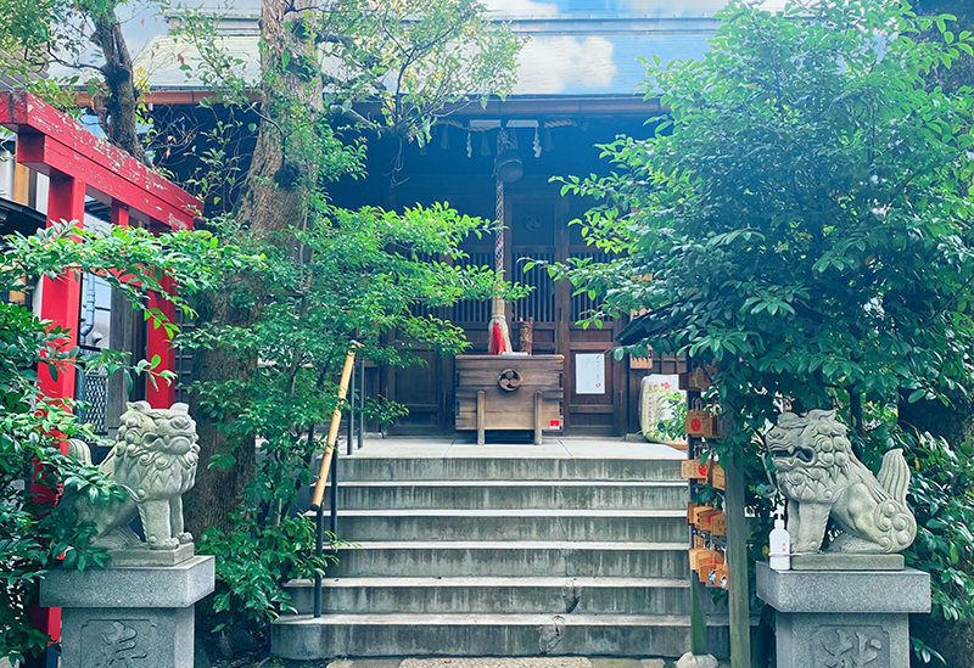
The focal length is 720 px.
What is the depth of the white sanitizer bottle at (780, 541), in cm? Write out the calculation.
Opposite edges: (779, 518), (779, 570)
Physical span ≈ 25.3 cm
Span in pixels = 570 - 518 = 52 px
Depth = focal length · physical span / span in pixels = 720 · 25.3 / 52 = 350.3 cm
